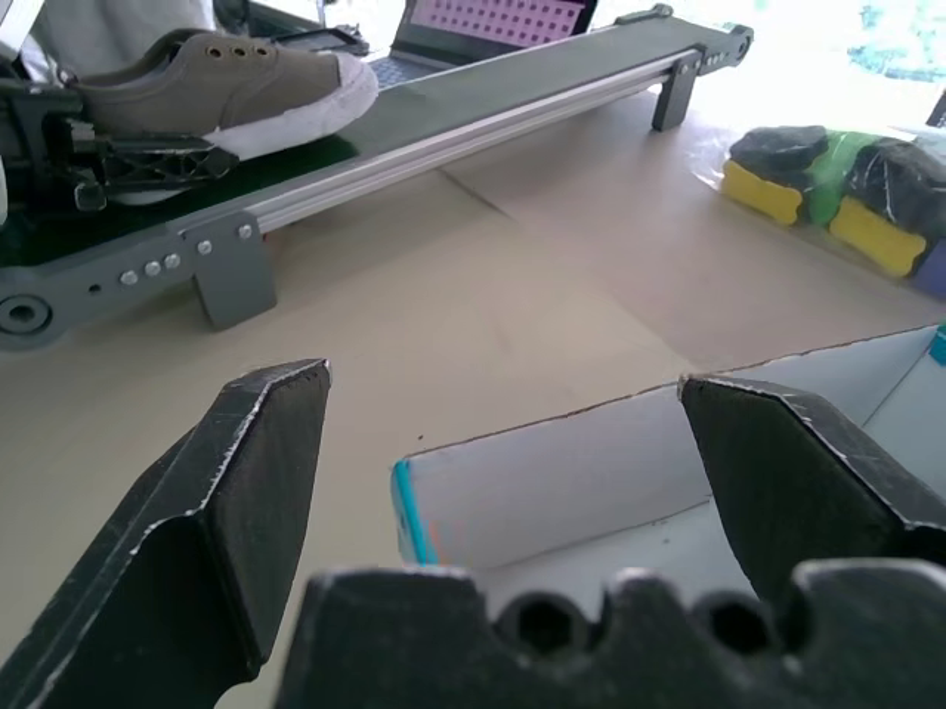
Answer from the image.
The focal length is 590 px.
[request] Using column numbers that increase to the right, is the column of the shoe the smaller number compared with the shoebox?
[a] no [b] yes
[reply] b
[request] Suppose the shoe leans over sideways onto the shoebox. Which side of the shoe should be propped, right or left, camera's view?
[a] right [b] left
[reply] a
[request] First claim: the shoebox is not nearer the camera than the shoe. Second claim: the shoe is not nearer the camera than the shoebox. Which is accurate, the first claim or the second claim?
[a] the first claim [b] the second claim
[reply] b
